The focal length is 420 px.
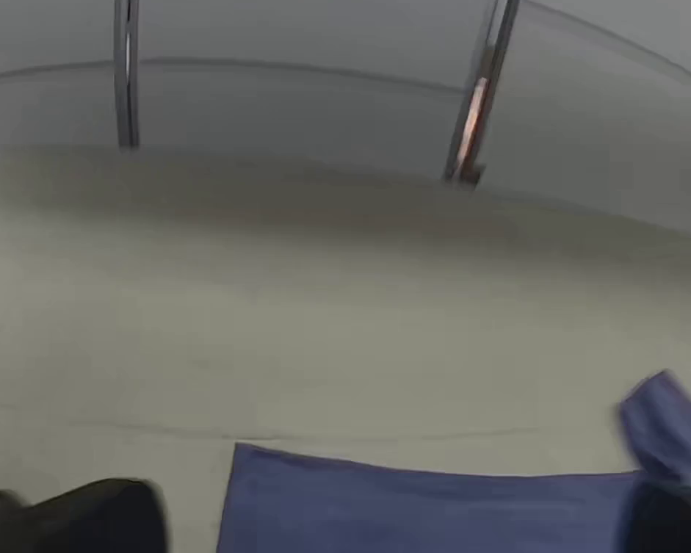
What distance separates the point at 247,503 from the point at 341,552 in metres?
0.076

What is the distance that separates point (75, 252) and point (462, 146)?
3.431 feet

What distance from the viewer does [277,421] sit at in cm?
33.4

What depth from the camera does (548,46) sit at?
0.968m

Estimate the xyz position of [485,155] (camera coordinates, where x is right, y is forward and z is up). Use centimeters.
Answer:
(41.5, 117.8, 37.0)

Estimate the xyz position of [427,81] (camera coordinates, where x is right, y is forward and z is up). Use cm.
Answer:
(21.6, 106.0, 54.4)

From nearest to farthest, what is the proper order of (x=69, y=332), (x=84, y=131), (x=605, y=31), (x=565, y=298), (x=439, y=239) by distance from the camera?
1. (x=69, y=332)
2. (x=565, y=298)
3. (x=439, y=239)
4. (x=605, y=31)
5. (x=84, y=131)

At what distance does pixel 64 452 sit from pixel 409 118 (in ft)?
3.658

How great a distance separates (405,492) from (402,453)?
0.035 metres

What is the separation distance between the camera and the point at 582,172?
1197 millimetres

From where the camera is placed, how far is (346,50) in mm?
1013

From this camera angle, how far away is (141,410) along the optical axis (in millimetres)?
321

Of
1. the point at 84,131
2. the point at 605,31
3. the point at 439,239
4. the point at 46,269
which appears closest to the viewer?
the point at 46,269

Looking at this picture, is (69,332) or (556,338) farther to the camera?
(556,338)

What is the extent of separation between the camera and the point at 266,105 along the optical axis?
110.2cm

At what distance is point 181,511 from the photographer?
259mm

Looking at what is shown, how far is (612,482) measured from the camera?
0.979ft

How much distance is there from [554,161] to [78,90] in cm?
148.8

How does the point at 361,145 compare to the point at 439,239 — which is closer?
the point at 439,239

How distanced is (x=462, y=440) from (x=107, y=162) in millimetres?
775

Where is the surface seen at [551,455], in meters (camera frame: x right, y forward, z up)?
(0.183, 0.323, -0.164)

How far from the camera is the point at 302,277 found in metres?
0.495
